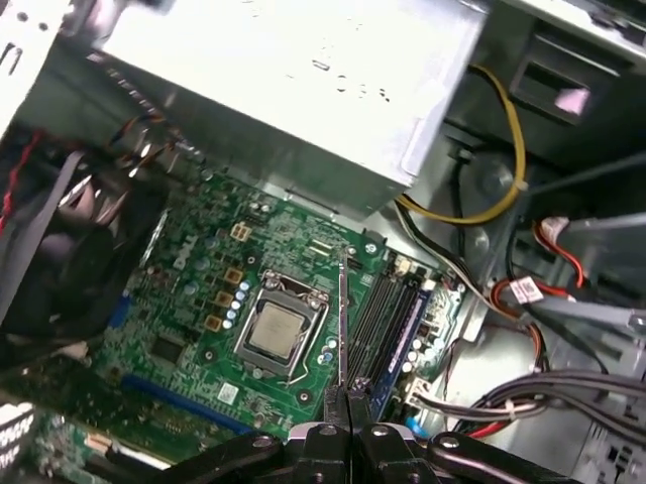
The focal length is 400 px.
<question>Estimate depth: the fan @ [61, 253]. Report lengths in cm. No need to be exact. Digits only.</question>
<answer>17</answer>
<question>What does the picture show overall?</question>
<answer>It shows the inside of an open computer case, with a circuit board, a large metal box, a dark fan and bundles of cables, and a gripper reaching in from the bottom edge.</answer>
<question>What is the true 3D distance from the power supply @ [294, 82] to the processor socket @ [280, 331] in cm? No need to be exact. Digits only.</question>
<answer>18</answer>
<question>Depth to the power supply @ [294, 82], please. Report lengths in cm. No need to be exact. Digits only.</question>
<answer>15</answer>
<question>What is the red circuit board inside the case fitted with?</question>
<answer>The board is green, not red; it has a processor.</answer>
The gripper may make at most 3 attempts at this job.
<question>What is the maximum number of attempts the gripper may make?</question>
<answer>The gripper may make at most 3 attempts.</answer>
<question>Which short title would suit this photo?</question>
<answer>Inside an open desktop computer</answer>
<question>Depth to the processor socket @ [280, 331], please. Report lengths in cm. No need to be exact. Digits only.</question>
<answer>28</answer>
